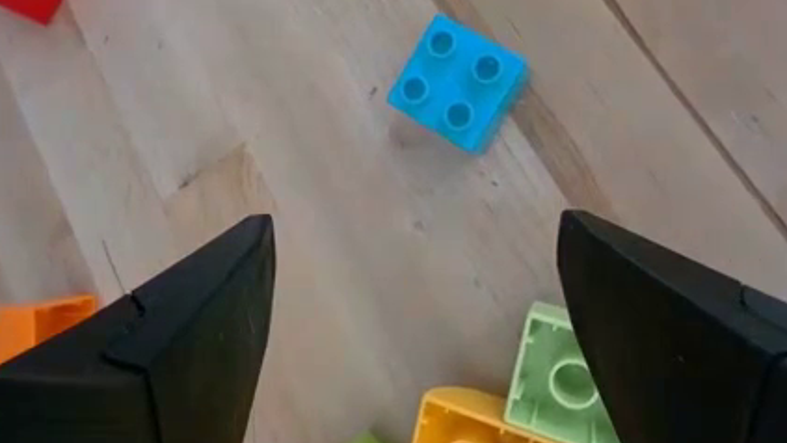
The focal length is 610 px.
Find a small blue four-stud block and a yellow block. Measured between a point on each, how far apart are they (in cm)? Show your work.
Small blue four-stud block: pixel (456, 86), depth: about 18.3 cm
Yellow block: pixel (495, 436), depth: about 17.3 cm
Offset in the image plane: about 10.2 cm
Depth offset = 18.3 - 17.3 = 1.0 cm
Distance = sqrt(offset in the image plane^2 + depth offset^2) = sqrt(10.2^2 + 1.0^2) = 10.2 cm
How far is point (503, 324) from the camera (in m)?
0.193
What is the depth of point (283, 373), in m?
0.218
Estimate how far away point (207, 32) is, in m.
0.241
